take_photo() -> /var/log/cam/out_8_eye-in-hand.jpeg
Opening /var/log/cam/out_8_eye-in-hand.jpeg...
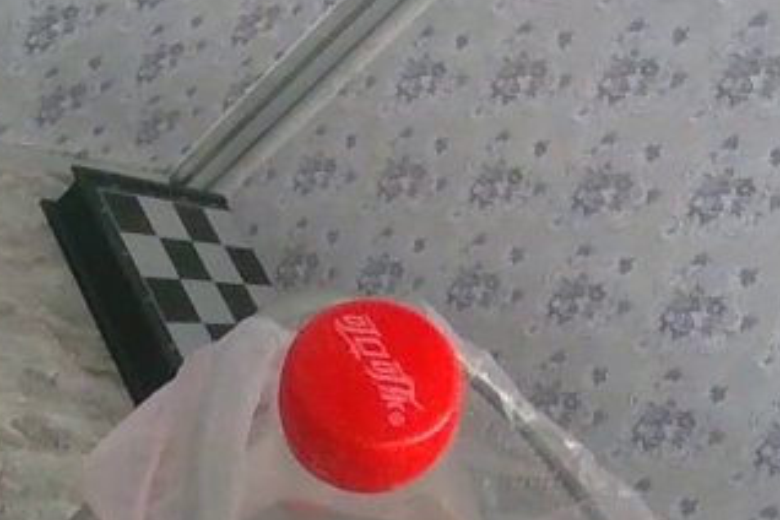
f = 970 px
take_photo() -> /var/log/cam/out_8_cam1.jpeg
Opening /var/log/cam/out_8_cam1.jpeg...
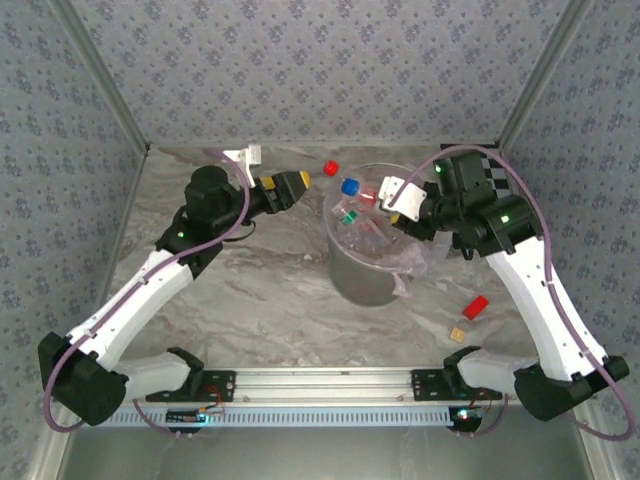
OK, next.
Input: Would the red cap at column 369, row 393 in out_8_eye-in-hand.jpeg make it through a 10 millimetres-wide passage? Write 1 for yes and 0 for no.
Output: 0
